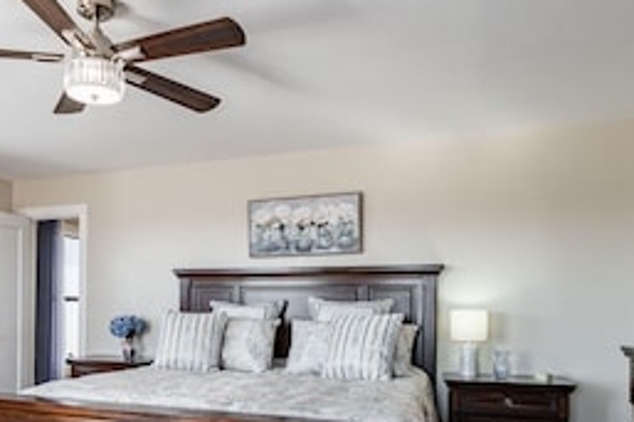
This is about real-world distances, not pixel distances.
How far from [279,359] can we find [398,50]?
2.27m

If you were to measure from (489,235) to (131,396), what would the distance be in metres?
2.73

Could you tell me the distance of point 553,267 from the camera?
4078 millimetres

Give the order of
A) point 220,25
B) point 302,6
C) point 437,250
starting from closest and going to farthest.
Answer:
point 220,25 < point 302,6 < point 437,250

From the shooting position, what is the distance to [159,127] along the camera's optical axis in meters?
4.01

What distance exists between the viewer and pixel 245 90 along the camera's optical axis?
3410mm

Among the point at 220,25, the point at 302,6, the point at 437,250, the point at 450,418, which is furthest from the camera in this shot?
the point at 437,250

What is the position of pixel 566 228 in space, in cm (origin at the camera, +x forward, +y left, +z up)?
(410, -161, -17)

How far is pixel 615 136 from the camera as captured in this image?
163 inches

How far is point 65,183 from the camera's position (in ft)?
17.4

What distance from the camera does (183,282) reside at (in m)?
4.66

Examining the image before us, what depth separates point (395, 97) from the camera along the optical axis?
3604 millimetres

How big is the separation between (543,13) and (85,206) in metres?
4.01

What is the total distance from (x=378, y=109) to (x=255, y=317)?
1633 millimetres

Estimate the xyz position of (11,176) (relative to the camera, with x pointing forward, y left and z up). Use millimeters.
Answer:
(5256, 2891, 301)

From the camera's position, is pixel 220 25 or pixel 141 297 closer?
pixel 220 25

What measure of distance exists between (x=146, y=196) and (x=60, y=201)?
0.96 meters

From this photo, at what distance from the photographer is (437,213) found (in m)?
4.35

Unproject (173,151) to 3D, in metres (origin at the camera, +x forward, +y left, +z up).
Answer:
(4.60, 1.16, 0.43)

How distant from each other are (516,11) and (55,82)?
231cm

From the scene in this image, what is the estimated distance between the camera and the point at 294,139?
14.3ft

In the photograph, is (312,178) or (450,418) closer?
(450,418)

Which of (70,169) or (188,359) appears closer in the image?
(188,359)
